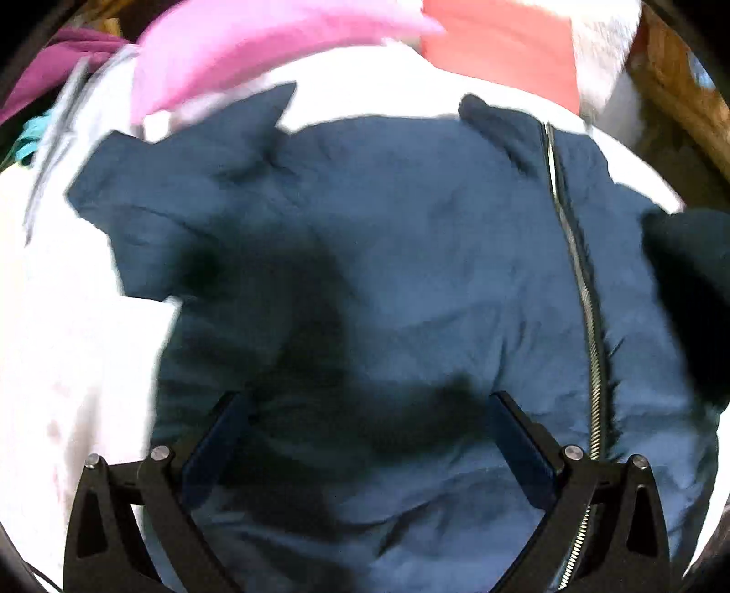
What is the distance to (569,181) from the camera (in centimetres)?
17.1

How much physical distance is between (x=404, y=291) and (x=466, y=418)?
6.9 centimetres

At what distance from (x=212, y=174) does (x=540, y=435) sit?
0.652 ft

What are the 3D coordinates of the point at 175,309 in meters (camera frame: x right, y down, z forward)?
(-0.124, -0.002, 0.154)

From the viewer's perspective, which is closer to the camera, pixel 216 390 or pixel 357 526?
pixel 357 526

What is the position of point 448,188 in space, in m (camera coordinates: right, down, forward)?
(0.056, -0.083, 0.168)

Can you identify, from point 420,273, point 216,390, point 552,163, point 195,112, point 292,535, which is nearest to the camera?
point 292,535

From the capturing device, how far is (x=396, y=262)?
145 mm

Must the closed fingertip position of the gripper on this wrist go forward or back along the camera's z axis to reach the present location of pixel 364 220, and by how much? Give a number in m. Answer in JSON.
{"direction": "forward", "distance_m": 0.023}

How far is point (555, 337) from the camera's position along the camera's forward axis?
12.9cm

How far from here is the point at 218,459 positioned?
0.257 feet

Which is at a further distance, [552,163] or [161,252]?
[552,163]

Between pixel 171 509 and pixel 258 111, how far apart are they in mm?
205

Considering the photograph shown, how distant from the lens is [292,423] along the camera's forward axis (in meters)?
0.11

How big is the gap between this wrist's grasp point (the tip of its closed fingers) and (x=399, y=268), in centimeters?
6.2

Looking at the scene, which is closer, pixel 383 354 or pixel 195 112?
pixel 383 354

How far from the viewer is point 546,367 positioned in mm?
121

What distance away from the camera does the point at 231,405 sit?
9.3 centimetres

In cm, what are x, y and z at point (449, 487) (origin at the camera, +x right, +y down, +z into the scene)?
(3.8, 7.8, 10.3)

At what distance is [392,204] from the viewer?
0.16m

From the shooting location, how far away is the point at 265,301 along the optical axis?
0.448ft

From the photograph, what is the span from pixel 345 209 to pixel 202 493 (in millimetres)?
155

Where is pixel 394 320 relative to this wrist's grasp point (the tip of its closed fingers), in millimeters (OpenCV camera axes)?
(14, -31, 2)

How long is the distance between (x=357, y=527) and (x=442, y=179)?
206 millimetres

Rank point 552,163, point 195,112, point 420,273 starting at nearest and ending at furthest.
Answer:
point 420,273, point 552,163, point 195,112

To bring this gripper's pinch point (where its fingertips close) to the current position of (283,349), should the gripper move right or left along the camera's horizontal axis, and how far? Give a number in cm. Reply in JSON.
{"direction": "left", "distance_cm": 3.8}
